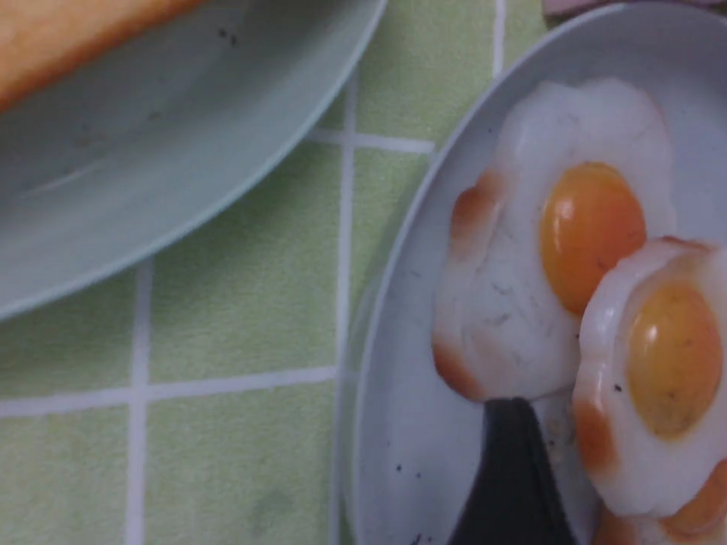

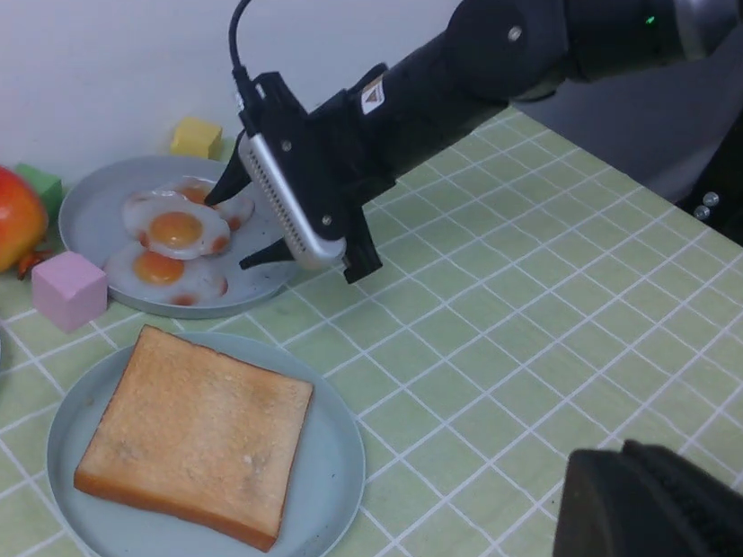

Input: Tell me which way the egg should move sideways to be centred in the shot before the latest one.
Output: Left.
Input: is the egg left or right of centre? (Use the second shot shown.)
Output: Left.
